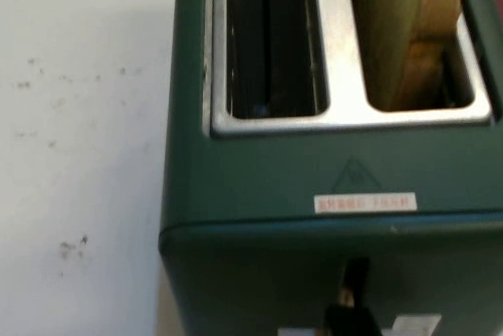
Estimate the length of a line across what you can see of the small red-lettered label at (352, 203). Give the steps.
True size ≈ 3.0 cm
Opposite edges: (314, 205), (415, 201)
Size in the image = √((415 − 314)² + (205 − 201)²) = 101 px
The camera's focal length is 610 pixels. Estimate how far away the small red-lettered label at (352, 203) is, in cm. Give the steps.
Distance = focal length × true size ÷ size in the image = 610 × 3.0 ÷ 101 = 18.1 cm
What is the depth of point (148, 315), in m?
0.337
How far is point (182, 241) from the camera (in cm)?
18.6
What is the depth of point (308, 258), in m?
0.187
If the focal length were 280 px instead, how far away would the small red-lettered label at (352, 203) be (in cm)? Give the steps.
Distance = focal length × true size ÷ size in the image = 280 × 3.0 ÷ 101 = 8.3 cm
